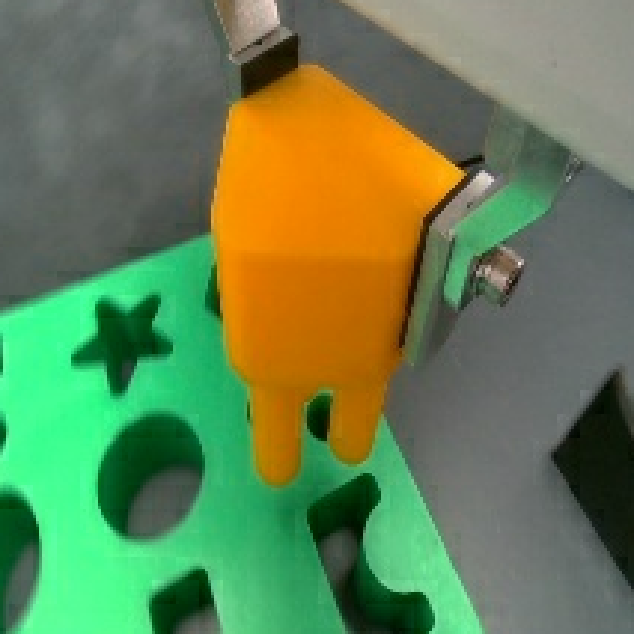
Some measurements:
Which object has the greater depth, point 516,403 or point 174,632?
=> point 516,403
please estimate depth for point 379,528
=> roughly 22.3 cm
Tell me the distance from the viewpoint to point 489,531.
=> roughly 27.6 cm
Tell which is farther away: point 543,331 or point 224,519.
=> point 543,331
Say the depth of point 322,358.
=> roughly 13.1 cm
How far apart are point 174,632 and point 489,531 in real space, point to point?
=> roughly 18.5 cm
